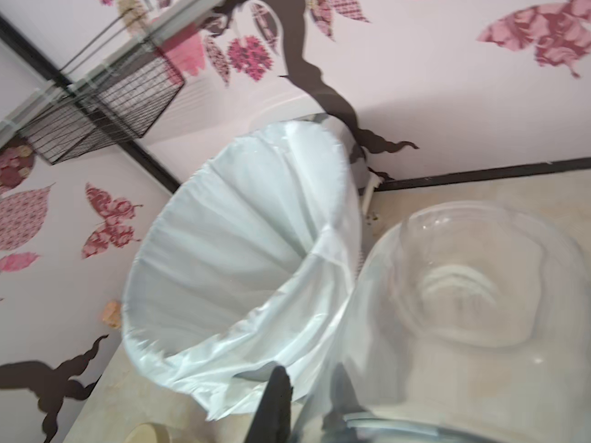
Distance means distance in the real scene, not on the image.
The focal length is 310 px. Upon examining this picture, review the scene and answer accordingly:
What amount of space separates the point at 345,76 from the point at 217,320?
415mm

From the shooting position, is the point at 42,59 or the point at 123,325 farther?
the point at 42,59

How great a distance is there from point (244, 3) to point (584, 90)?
0.522 m

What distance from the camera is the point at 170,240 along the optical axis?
394mm

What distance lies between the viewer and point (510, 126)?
19.08 inches

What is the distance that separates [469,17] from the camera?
39.6 cm

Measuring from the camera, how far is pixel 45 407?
725mm

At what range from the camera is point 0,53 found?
0.669 meters

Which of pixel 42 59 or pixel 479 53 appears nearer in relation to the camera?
pixel 479 53

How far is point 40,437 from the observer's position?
0.720 meters

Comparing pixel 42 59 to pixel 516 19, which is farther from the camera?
pixel 42 59

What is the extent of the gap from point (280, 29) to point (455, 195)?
396mm

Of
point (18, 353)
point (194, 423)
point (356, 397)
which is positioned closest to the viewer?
point (356, 397)

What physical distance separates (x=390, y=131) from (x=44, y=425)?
0.949m

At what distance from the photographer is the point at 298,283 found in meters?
0.222

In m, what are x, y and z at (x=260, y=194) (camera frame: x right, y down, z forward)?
(-0.049, -0.037, 0.436)

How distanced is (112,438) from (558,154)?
3.057 ft

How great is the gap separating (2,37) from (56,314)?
566 mm

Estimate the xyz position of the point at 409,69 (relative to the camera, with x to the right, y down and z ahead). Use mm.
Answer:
(184, -228, 476)

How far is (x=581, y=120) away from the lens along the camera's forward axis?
1.437 ft

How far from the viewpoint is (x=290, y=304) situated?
227mm

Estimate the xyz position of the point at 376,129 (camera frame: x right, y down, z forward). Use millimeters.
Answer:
(157, -167, 580)

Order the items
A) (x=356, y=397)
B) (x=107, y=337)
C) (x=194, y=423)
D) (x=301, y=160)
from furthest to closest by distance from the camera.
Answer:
(x=107, y=337) → (x=194, y=423) → (x=301, y=160) → (x=356, y=397)
